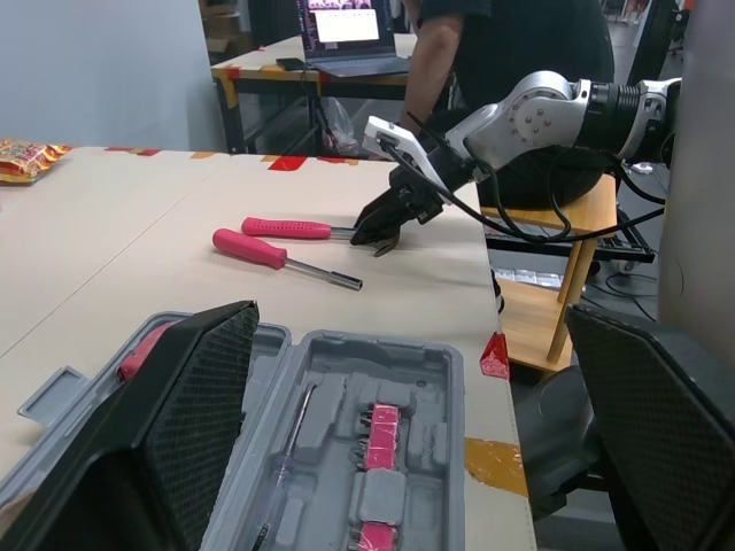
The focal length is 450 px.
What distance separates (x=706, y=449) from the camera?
0.06 meters

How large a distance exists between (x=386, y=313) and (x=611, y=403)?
316 millimetres

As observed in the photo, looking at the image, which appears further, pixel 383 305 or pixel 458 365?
pixel 383 305

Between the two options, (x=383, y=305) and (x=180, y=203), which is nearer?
(x=383, y=305)

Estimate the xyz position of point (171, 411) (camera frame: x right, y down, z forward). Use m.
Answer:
(-0.027, 0.019, 0.062)

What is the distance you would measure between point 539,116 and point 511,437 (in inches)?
10.66

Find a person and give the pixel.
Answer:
(507, 47)

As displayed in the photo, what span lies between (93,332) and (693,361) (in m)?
0.42

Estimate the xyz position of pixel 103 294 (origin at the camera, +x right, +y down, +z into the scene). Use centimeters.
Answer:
(-25.6, 2.1, 43.1)

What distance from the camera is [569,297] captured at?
4.039 ft

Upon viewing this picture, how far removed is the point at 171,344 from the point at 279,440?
224 millimetres

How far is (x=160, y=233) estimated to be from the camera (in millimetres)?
530

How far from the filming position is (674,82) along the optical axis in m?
0.36

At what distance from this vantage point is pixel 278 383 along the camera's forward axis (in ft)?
1.01

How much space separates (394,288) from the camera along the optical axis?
0.43 metres

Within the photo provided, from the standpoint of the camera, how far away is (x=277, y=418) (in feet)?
0.93

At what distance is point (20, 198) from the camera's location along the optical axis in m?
0.64

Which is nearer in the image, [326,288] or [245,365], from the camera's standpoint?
[245,365]
